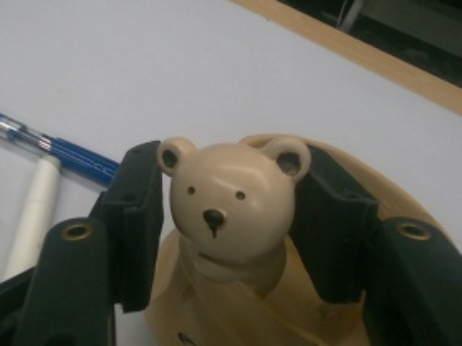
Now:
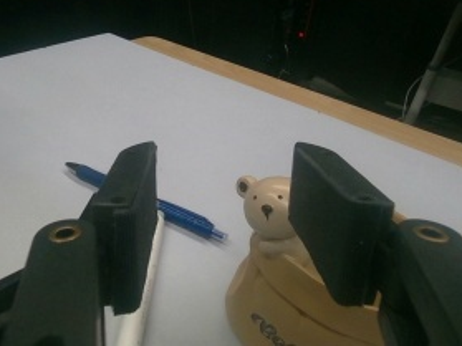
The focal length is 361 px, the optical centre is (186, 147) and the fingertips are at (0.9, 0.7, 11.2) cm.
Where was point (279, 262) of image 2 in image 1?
[226, 289]
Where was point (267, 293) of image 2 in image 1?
[200, 317]
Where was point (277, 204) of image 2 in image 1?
[233, 210]
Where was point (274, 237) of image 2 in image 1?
[223, 258]
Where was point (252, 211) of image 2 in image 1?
[186, 214]
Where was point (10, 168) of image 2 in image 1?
out of view
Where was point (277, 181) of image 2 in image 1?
[230, 154]
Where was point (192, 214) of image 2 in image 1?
[100, 160]
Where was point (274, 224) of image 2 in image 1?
[225, 243]
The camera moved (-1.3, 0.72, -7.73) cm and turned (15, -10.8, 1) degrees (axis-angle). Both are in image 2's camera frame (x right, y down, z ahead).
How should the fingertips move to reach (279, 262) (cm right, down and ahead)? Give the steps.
Match in image 1: (226, 289)
Lens distortion: small
Corrected for the turn = (226, 289) rotated by (-15, 10.8, -1) degrees = (314, 423)
Disparity in y = 423 − 262 = 161 px
Pixels from centre = 423 − 147 = 276 px
Depth = (focal length × move down − pixels from centre × move ahead) / disparity = (361 × 0.72 − 276 × (-7.73)) / 161 = (259.92 − (-2133.48)) / 161 = 2393.4 / 161 = 14.9 cm
Right of the camera = (x − centre x) × depth / focal length = (279 − 186) × 14.9 / 361 = 3.8 cm
Down from the camera = (y − centre y) × depth / focal length = (262 − 147) × 14.9 / 361 = 4.7 cm
From the fingertips = (right, down, depth) − fingertips = (3.8, 4.7, 14.9) − (0.9, 0.7, 11.2) = (2.9, 4.0, 3.7) cm
Between the fingers? no
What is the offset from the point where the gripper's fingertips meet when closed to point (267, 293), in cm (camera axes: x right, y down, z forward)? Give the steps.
Match in image 1: (200, 317)
Lens distortion: small
Corrected for the turn = (200, 317) rotated by (-15, 10.8, -1) degrees = (284, 459)
Disparity in y = 459 − 293 = 166 px
Pixels from centre = 459 − 147 = 312 px
Depth = (focal length × move down − pixels from centre × move ahead) / disparity = (361 × 0.72 − 312 × (-7.73)) / 166 = (259.92 − (-2411.76)) / 166 = 2671.68 / 166 = 16.1 cm
Right of the camera = (x − centre x) × depth / focal length = (267 − 186) × 16.1 / 361 = 3.6 cm
Down from the camera = (y − centre y) × depth / focal length = (293 − 147) × 16.1 / 361 = 6.5 cm
From the fingertips = (right, down, depth) − fingertips = (3.6, 6.5, 16.1) − (0.9, 0.7, 11.2) = (2.7, 5.8, 4.9) cm
Between the fingers? no
